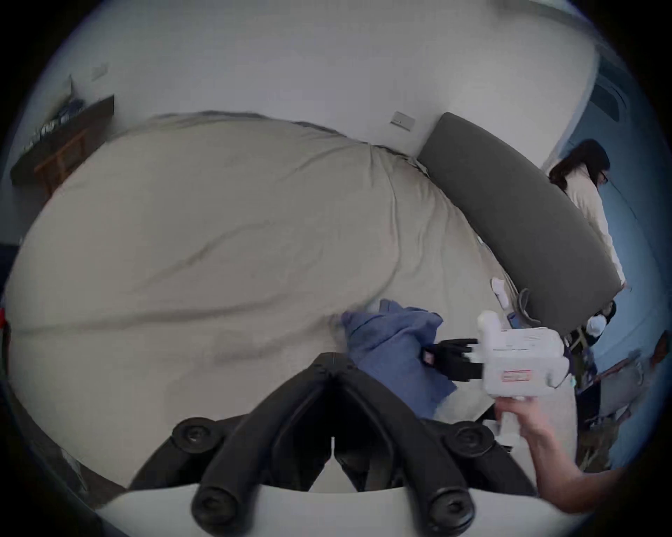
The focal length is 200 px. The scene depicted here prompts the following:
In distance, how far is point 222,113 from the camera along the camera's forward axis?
28.74 inches

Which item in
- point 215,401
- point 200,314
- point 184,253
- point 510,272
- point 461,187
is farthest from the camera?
point 461,187

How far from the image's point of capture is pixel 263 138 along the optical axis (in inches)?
25.14

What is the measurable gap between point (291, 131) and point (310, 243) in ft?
2.42

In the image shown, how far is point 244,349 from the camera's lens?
0.23 meters

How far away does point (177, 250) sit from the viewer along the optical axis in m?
0.27

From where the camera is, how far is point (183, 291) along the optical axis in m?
0.24

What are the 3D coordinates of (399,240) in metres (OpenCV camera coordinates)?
(0.168, -0.076, 0.508)

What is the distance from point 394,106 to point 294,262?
129.8 cm

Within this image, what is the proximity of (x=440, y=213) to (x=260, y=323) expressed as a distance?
2.721 feet

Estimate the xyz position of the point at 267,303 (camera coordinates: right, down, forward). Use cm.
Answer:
(-10.2, 5.2, 28.2)

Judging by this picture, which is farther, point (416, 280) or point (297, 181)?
point (297, 181)

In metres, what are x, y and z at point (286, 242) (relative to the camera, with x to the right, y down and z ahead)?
(-0.095, -0.052, 0.368)

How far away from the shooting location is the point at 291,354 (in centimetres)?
25.0

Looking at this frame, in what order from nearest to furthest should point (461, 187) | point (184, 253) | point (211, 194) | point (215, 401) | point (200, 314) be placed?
point (215, 401), point (200, 314), point (184, 253), point (211, 194), point (461, 187)

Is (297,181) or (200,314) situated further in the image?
(297,181)

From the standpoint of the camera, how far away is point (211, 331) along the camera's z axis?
0.23m

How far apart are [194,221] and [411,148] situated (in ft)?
4.86

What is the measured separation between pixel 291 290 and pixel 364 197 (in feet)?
1.33

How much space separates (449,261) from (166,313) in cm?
69.2

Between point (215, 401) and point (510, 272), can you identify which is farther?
point (510, 272)

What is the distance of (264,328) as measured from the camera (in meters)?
0.26

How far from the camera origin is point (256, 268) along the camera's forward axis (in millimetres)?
311
